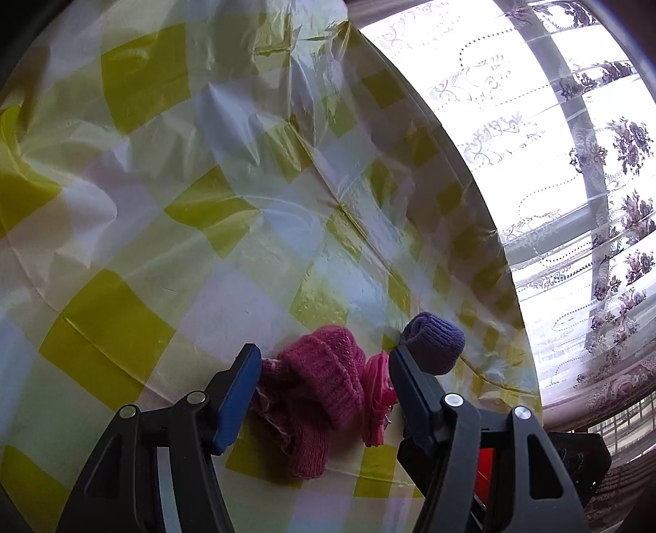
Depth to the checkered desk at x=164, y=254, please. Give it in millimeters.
120 millimeters

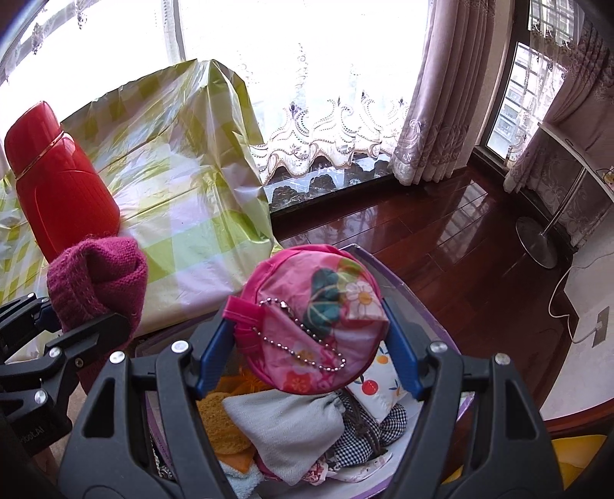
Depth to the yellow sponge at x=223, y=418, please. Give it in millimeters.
183 millimeters

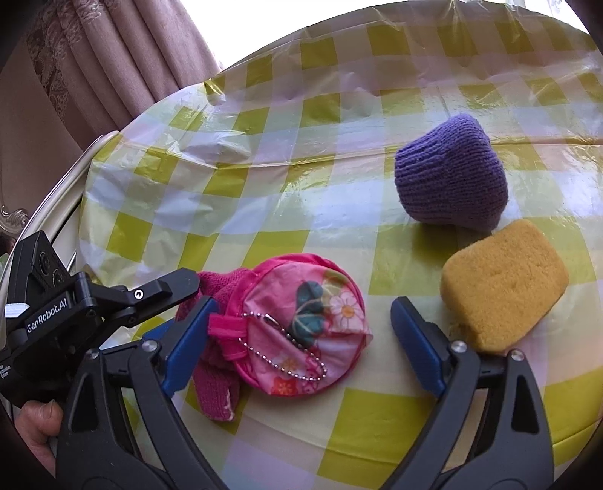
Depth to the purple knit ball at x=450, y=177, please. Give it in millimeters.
100 millimeters

